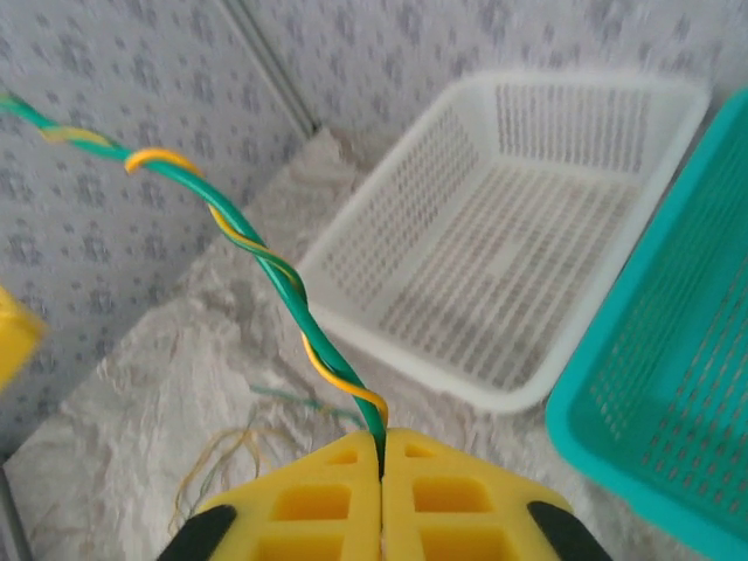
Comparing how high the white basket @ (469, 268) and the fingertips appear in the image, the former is higher.
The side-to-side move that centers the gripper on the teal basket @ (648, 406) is 0.207 meters to the right.
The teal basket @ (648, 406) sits 0.344 meters from the camera.
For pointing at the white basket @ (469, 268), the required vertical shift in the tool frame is down.
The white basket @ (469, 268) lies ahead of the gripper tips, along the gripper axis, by 0.380 meters.
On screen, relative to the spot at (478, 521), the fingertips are higher.
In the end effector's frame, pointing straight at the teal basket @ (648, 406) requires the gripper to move down.
